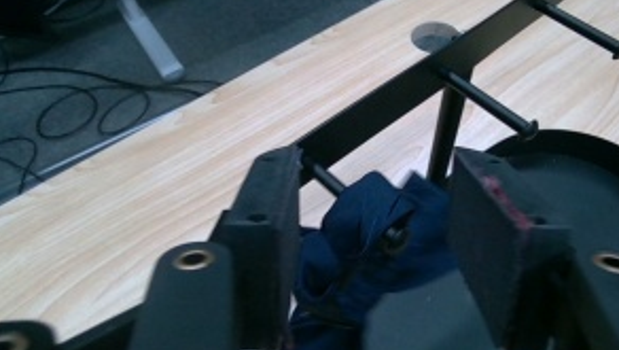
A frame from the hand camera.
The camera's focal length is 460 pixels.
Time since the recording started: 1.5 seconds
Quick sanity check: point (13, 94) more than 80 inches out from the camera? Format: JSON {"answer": false}
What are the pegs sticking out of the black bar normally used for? Hanging things on
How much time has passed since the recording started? 1.5 seconds have passed since the recording started.
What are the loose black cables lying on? The grey floor
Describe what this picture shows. A black gripper is at a dark blue cloth by a black rack with pegs, on a light wood-grain table, with cables on the grey floor beyond.
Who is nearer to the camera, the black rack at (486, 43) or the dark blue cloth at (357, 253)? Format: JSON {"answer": "dark blue cloth"}
